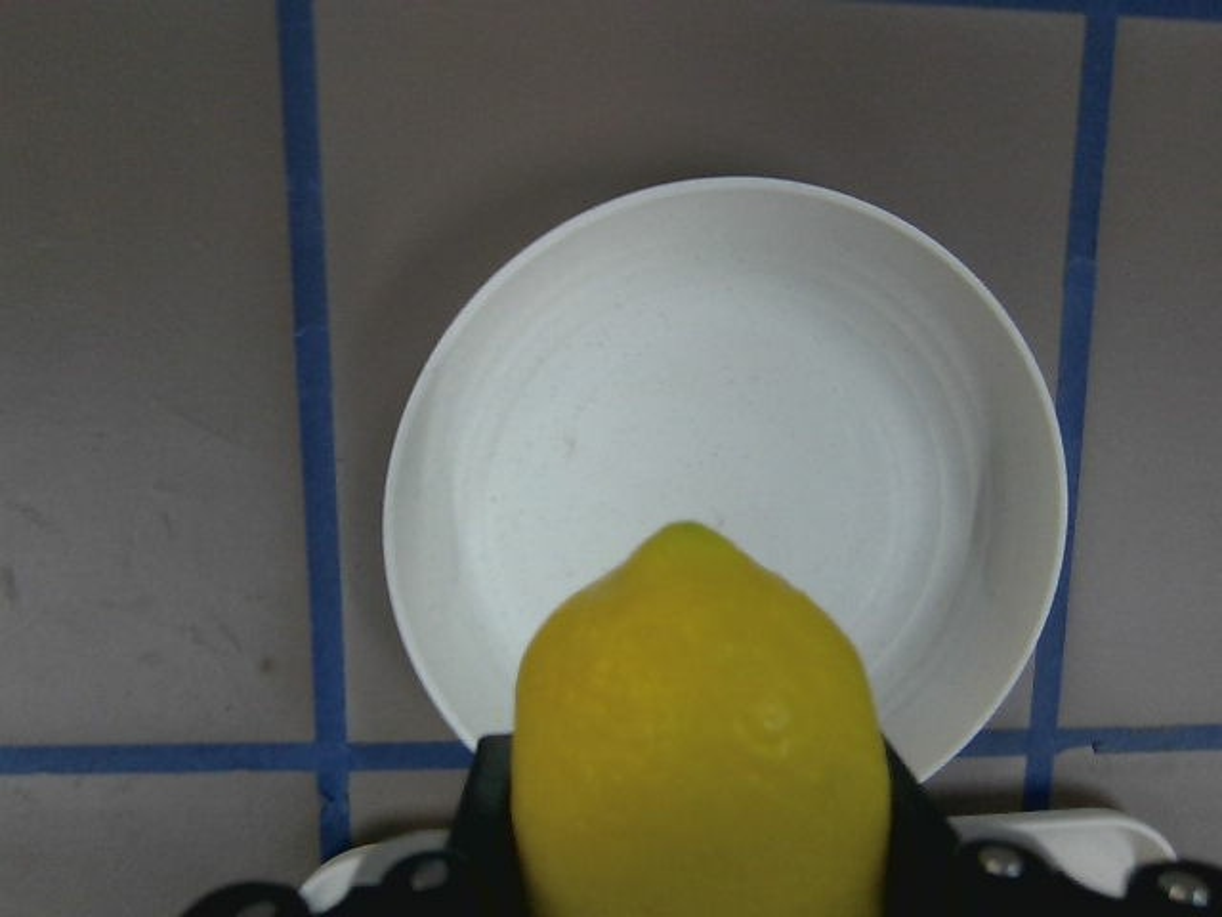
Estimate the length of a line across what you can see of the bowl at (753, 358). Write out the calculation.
True size ≈ 19.3 cm
Edges: (393, 445), (1064, 494)
Size in pixels = √((1064 − 393)² + (494 − 445)²) = 673 px
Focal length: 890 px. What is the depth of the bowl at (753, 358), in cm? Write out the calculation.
Depth = focal length × true size / size in pixels = 890 × 19.3 / 673 = 25.5 cm
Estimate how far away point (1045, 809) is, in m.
0.309
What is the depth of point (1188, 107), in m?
0.270
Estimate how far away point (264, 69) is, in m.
0.248
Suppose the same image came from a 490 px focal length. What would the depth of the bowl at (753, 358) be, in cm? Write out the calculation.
Depth = focal length × true size / size in pixels = 490 × 19.3 / 673 = 14.1 cm
